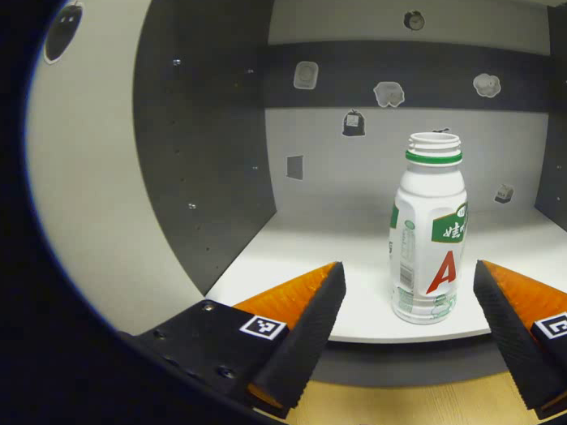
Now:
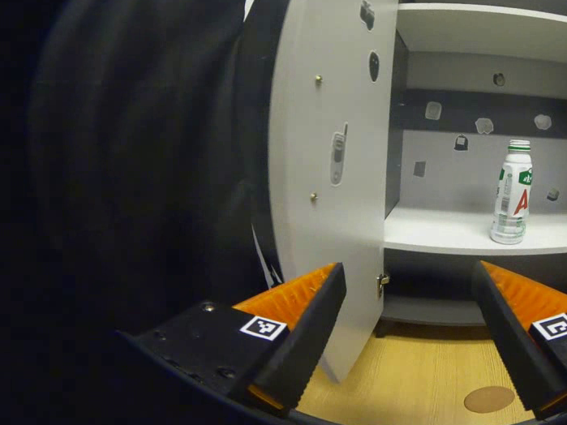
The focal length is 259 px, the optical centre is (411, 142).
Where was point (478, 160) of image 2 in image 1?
[381, 148]
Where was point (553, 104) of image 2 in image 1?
[504, 58]
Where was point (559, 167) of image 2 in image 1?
[512, 153]
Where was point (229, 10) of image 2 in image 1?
out of view
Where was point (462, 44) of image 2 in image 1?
out of view
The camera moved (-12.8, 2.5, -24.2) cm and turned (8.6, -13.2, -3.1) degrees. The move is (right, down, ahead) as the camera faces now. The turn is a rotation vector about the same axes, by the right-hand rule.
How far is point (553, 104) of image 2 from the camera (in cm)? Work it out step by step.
Match in image 1: (504, 58)
Lens distortion: too large to triangulate
Depth ≈ 62.1 cm
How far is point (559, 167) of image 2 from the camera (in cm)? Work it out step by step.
Match in image 1: (512, 153)
Lens distortion: too large to triangulate
Depth ≈ 62.7 cm
